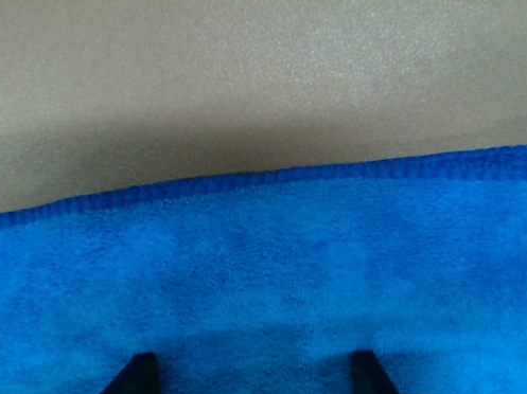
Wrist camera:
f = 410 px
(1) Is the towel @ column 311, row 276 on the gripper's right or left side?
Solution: Right
